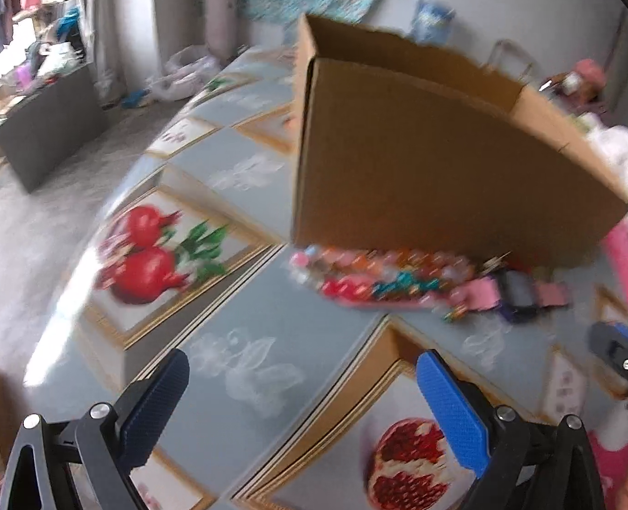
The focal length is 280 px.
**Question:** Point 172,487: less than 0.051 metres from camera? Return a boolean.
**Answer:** False

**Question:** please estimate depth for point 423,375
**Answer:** 0.101 metres

